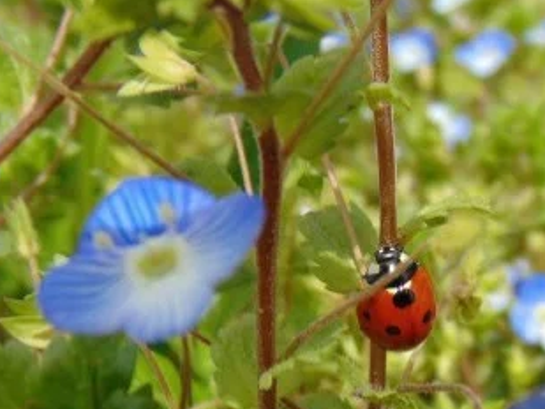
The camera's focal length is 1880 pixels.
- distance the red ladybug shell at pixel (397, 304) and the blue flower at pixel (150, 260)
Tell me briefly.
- Looks like 23 millimetres.
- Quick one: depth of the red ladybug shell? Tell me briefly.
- Somewhere near 128 millimetres.
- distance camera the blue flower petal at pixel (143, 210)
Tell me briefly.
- About 110 millimetres.
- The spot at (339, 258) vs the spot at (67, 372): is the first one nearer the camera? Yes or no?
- no
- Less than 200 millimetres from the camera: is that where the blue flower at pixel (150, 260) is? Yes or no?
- yes
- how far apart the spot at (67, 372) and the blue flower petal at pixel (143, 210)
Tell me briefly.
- About 11 millimetres apart.
